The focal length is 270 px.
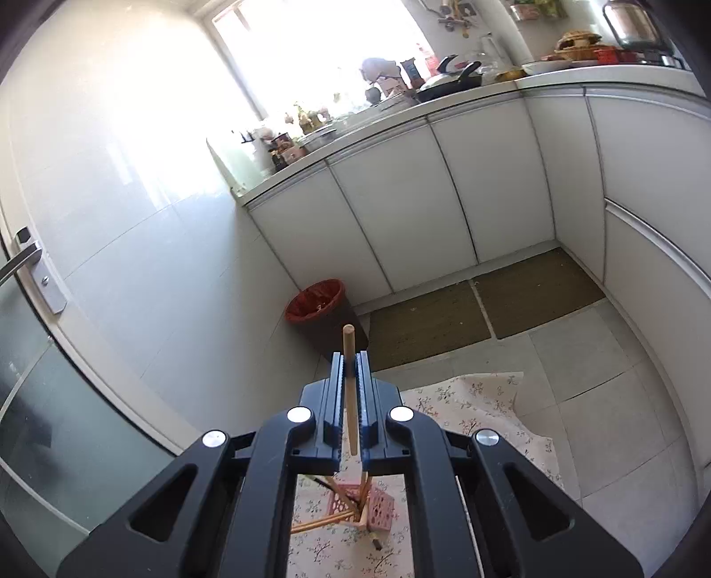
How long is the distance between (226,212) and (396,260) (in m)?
0.721

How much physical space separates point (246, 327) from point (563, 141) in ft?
4.101

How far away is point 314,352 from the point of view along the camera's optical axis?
48.86 inches

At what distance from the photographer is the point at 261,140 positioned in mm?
1340

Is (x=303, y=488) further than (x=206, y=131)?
No

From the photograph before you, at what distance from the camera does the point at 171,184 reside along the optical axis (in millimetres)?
712

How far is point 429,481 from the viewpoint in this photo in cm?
4.8

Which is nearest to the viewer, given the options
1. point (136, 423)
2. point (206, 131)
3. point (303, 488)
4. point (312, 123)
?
point (136, 423)

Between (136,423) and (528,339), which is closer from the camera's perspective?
(136,423)

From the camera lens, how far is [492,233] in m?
1.007

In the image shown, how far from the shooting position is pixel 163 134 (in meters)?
0.688

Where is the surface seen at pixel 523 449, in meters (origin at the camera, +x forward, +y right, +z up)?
(0.343, 0.295, -0.266)

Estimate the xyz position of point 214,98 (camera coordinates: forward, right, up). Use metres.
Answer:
(1.009, -0.699, 0.999)

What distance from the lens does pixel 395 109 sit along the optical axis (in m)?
1.121

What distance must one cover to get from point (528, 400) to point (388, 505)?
0.525m

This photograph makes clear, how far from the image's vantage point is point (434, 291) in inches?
48.78

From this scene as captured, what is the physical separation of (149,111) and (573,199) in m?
1.557
